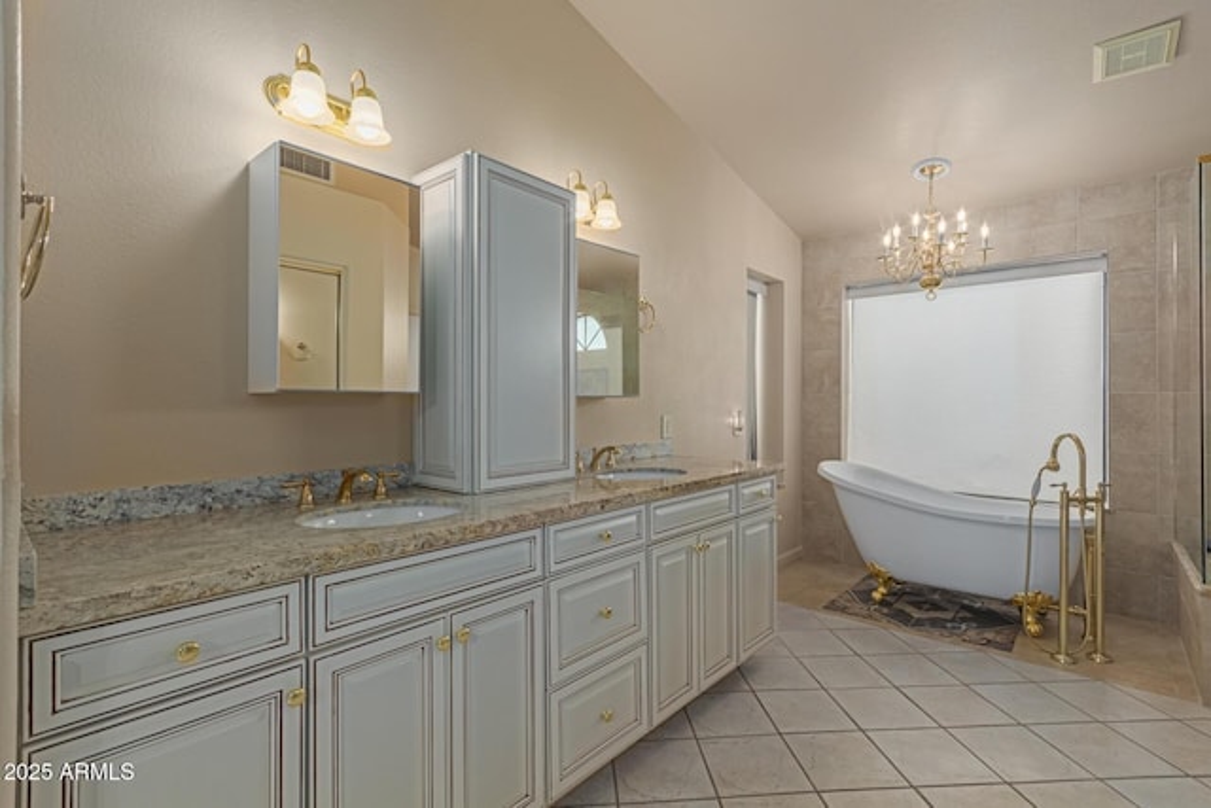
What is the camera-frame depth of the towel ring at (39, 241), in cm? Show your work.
Edge pixels: (25, 183), (24, 300)
Real size across the line of sight ~ 20.0 cm
Size in pixels = sqrt((25 - 24)**2 + (300 - 183)**2) = 117 px
Focal length ~ 600 px
Distance from the camera = focal length * real size / size in pixels = 600 * 20.0 / 117 = 102.6 cm
